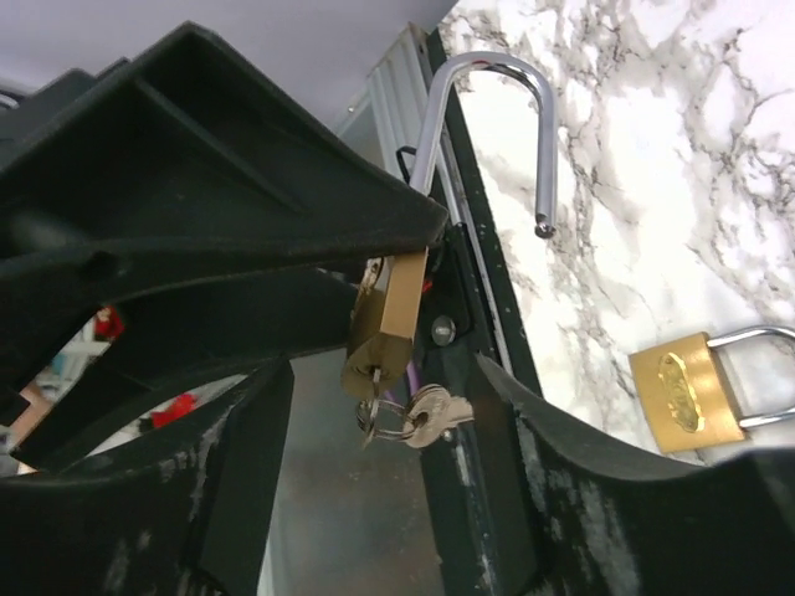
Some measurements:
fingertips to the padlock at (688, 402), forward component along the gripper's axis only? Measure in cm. 6.1 centimetres.
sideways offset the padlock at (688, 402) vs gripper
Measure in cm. Right 18.3 centimetres.
